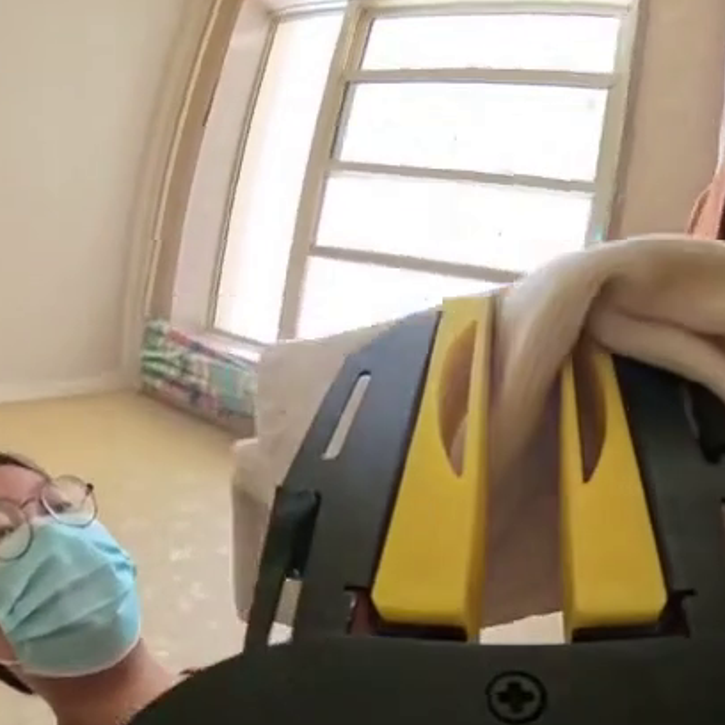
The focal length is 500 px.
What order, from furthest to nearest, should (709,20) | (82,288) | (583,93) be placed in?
(82,288), (583,93), (709,20)

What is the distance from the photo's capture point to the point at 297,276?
2249 millimetres

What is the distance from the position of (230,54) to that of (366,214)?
1148mm

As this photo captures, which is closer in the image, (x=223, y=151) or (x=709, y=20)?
(x=709, y=20)

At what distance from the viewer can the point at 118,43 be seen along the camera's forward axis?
2.000 m

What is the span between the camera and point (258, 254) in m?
2.425

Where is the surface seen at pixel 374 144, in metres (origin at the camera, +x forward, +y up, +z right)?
(1.985, 0.902, 0.015)

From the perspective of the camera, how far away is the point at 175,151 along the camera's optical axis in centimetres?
231.9

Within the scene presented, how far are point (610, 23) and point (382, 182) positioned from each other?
3.610ft

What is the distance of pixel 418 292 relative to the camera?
76.33 inches

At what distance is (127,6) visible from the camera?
6.388 feet

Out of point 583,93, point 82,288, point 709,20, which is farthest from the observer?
point 82,288

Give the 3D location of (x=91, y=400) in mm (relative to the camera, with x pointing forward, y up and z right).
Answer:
(2317, -198, -1323)

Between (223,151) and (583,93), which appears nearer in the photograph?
(583,93)

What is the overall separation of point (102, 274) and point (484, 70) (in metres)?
1.991

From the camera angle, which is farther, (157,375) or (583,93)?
(157,375)

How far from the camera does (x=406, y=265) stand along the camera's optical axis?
1.948m

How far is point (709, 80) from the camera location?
1.108m

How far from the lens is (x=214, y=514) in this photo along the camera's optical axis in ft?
5.240

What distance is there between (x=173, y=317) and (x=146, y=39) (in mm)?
1360

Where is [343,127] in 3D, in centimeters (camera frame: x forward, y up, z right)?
(206.5, 101.7, -12.4)

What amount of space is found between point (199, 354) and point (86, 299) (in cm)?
71.4

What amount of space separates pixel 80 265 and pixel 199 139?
2.683ft
